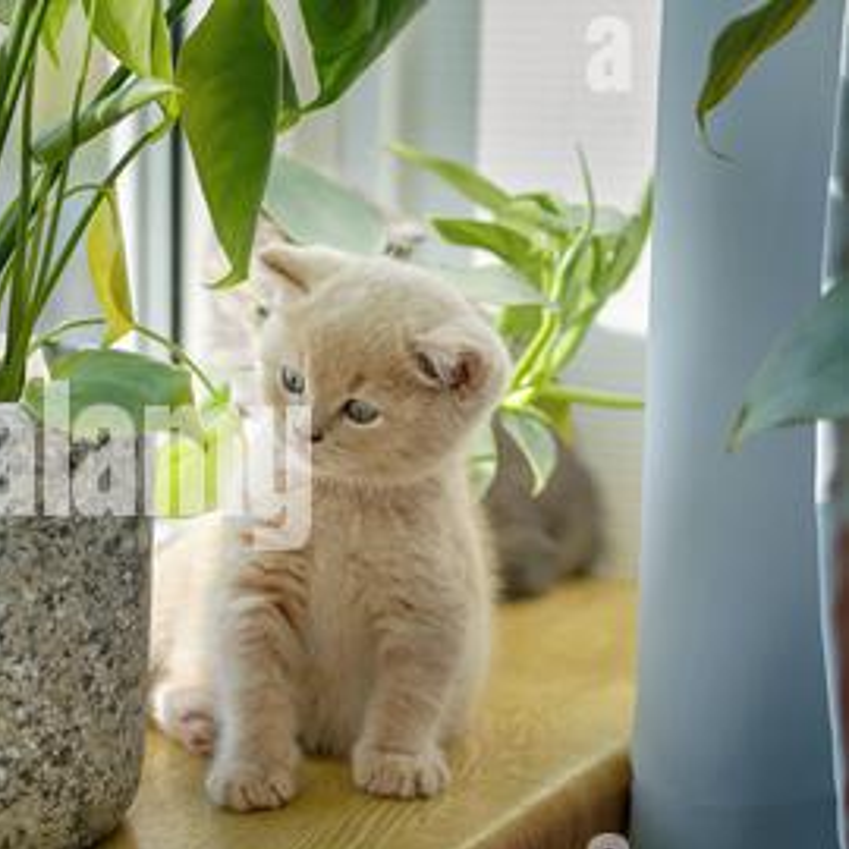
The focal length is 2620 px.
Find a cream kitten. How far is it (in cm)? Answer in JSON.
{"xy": [360, 561], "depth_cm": 99.2}
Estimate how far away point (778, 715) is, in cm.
99.9
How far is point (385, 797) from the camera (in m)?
0.991
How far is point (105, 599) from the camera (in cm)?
88.6
